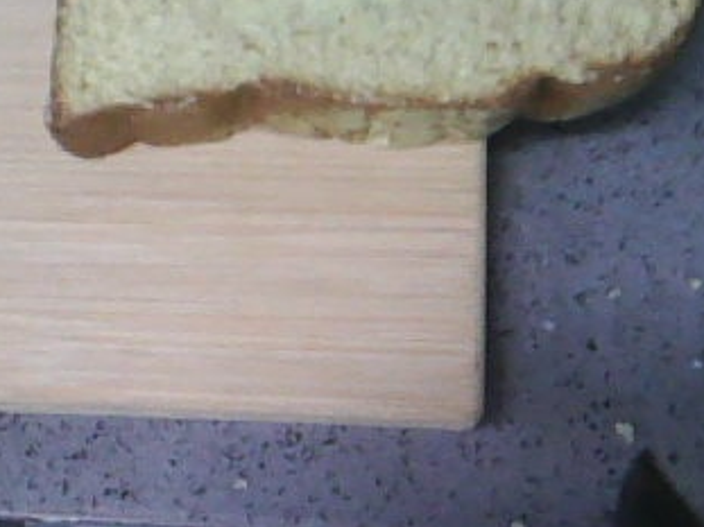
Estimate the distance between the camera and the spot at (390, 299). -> 9.3 inches
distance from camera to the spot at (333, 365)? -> 9.2 inches
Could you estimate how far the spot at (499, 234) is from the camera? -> 10.1 inches
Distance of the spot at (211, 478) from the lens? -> 9.6 inches
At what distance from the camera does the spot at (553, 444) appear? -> 9.5 inches
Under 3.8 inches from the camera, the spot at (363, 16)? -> no
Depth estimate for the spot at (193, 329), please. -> 9.3 inches
